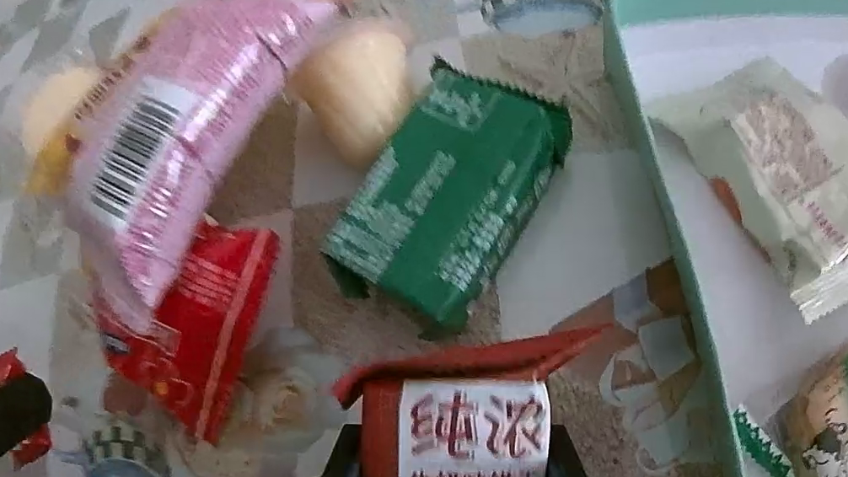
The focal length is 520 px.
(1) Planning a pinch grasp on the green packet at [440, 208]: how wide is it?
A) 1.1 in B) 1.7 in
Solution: B)
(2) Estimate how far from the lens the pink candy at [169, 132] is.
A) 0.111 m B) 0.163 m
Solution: A)
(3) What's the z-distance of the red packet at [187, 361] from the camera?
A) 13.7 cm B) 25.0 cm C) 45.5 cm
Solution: A)
